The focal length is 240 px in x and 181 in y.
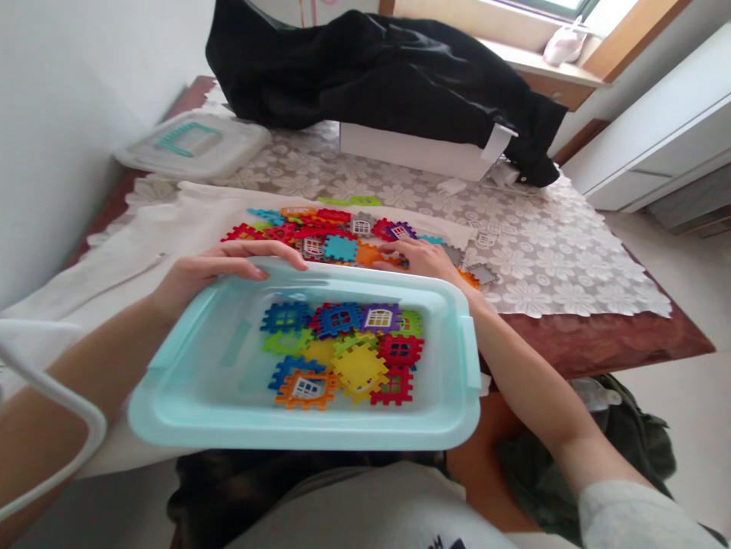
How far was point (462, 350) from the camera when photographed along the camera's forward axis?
20.9cm

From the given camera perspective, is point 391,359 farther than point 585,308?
No

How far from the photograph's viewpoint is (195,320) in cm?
19.8

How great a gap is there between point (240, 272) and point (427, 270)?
21.1cm

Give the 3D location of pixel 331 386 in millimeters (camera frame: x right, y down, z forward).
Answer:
(-34, 154, 260)

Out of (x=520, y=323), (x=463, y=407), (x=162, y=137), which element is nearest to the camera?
(x=463, y=407)

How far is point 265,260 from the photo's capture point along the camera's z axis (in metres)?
0.24

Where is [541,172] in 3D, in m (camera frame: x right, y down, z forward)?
(0.415, -0.318, 0.516)

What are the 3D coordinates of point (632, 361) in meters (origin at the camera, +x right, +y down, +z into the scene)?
(0.445, 0.194, 0.358)

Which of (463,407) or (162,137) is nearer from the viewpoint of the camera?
(463,407)

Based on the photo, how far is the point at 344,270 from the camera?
24.6 cm

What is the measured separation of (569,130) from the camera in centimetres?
166.1

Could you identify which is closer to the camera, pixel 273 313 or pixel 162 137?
pixel 273 313

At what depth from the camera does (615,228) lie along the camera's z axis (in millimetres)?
2036

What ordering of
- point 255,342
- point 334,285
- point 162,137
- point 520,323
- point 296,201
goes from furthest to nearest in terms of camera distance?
point 162,137 > point 296,201 > point 520,323 > point 255,342 > point 334,285

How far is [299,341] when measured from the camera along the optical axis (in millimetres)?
307

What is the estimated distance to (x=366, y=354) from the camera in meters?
0.28

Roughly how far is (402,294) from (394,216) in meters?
0.24

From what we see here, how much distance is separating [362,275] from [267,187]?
335mm

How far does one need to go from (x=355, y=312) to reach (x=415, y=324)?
79mm

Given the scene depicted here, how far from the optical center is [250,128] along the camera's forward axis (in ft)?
1.75

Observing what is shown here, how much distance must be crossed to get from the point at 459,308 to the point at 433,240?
0.801 ft

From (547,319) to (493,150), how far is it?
1.399ft
